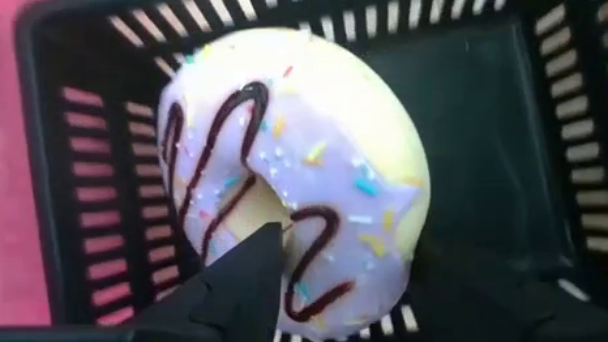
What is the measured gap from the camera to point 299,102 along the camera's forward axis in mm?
91

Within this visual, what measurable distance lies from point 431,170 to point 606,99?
0.053m

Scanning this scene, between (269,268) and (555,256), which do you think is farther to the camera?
(555,256)

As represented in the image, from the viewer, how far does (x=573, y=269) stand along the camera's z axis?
0.439ft

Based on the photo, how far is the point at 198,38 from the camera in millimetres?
126

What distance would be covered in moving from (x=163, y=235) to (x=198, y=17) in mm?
70

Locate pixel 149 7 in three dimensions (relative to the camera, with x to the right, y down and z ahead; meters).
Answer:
(-0.041, -0.043, 0.111)

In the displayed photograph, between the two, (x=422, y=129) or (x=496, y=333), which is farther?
(x=422, y=129)

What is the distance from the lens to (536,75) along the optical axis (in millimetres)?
138

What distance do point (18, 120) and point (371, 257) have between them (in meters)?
0.131

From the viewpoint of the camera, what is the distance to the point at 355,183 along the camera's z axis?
0.089m

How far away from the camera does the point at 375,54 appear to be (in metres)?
0.148

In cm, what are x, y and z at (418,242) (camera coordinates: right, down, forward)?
(2.6, 1.6, 9.5)

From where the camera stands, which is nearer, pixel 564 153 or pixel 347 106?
pixel 347 106

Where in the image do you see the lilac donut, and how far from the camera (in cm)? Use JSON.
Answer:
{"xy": [288, 169], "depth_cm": 9.4}

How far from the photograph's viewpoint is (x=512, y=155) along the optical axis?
0.456 ft

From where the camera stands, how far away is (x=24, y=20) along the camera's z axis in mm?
108

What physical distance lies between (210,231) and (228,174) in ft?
0.055
